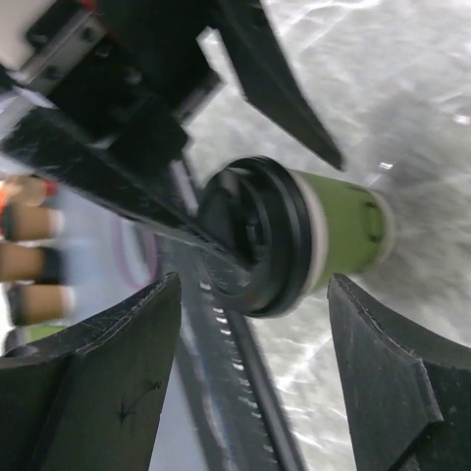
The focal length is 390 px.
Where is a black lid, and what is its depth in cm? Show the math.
Location: (253, 208)
Opposite edges: (251, 158), (260, 316)
Span in the image = sqrt((260 - 251)^2 + (316 - 158)^2) = 158 px
Real span ≈ 8.2 cm
Depth = focal length * real span / span in the image = 390 * 8.2 / 158 = 20.2 cm
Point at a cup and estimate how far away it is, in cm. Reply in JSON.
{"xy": [305, 228], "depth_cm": 18.5}
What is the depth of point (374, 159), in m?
0.286
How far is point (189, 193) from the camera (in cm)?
46.8
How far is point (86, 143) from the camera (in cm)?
15.0
